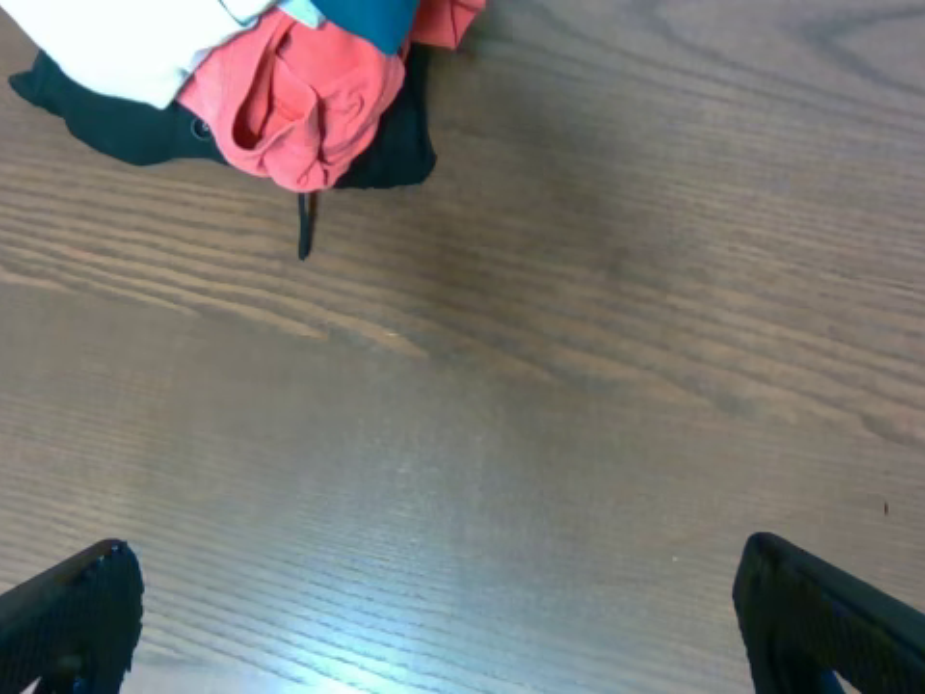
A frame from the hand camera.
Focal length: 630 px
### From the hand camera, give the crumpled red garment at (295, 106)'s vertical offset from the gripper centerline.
4.5 cm up

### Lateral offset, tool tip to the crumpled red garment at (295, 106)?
5.9 cm to the left

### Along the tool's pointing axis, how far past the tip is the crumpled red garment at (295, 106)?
23.7 cm

